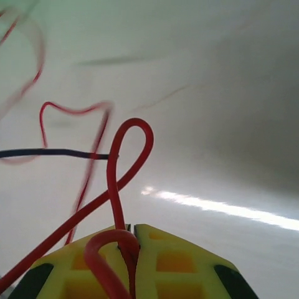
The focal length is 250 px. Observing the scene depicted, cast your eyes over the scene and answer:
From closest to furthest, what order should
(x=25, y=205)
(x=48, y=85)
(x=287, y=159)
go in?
(x=287, y=159)
(x=48, y=85)
(x=25, y=205)

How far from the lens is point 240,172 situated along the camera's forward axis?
4.59 inches

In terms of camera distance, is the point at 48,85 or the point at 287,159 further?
the point at 48,85

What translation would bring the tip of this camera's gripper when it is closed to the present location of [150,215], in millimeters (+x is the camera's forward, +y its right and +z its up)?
(56, 7, -6)

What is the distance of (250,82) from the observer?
105 mm

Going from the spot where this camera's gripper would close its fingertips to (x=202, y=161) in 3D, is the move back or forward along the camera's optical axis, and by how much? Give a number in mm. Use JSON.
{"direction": "forward", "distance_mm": 31}

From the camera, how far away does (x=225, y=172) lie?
0.394 feet

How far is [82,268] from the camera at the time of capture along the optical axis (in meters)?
0.068

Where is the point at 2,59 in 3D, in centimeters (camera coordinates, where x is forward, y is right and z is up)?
(18.8, -11.9, 7.3)

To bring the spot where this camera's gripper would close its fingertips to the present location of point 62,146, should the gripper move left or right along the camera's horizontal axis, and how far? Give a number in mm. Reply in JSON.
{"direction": "left", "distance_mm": 58}

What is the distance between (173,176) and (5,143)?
0.168m

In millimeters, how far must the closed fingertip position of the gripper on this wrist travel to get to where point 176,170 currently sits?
50

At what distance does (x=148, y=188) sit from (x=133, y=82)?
0.061m

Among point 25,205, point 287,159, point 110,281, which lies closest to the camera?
point 110,281

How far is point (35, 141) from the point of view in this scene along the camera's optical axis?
191 mm

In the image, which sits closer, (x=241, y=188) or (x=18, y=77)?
(x=241, y=188)

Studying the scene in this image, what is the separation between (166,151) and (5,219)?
0.217 m

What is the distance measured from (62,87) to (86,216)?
0.093m

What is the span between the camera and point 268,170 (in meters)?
0.110

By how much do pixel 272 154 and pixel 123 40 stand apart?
0.301 ft

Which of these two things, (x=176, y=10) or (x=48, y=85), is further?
(x=48, y=85)

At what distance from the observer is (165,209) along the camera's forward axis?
0.143 m

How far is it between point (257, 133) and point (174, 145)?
0.040 metres

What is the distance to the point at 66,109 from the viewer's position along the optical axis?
164 mm

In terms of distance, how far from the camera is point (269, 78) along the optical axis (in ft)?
0.333

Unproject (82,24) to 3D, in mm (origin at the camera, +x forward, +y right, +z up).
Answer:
(140, -39, 73)

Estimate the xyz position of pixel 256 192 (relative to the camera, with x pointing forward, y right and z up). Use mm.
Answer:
(115, 49, -20)
